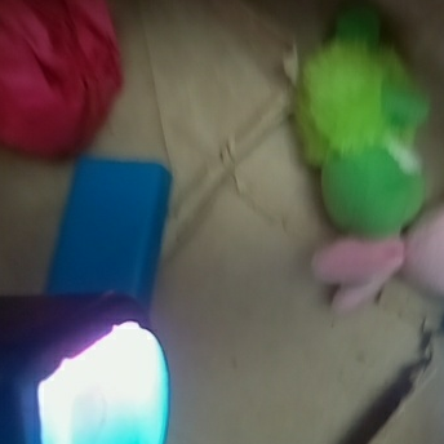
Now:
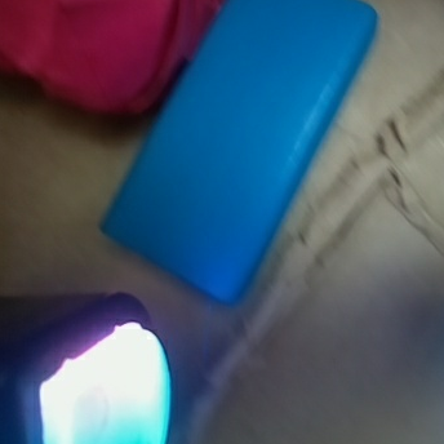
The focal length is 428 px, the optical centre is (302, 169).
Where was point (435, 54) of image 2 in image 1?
[254, 99]
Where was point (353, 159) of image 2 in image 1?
[204, 167]
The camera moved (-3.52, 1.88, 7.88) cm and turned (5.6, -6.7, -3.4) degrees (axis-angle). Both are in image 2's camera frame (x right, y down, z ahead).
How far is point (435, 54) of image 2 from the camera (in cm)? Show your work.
Match in image 1: (254, 99)
Lens distortion: small
Without the rotation = (254, 99) rotated by (-5.6, 6.7, 3.4) degrees = (307, 141)
Shift in x = 307 - 435 = -128 px
Pixels from centre = 307 - 302 = 5 px
Depth = (focal length × move right - pixels from centre × move ahead) / shift = (428 × (-3.52) - 5 × 7.88) / (-128) = (-1506.56 - 39.4) / (-128) = -1545.96 / (-128) = 12.1 cm
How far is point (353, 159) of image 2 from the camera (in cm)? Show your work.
Match in image 1: (204, 167)
Lens distortion: small
Without the rotation = (204, 167) rotated by (-5.6, 6.7, 3.4) degrees = (254, 204)
Shift in x = 254 - 353 = -99 px
Pixels from centre = 254 - 302 = -48 px
Depth = (focal length × move right - pixels from centre × move ahead) / shift = (428 × (-3.52) - (-48) × 7.88) / (-99) = (-1506.56 - (-378.24)) / (-99) = -1128.32 / (-99) = 11.4 cm
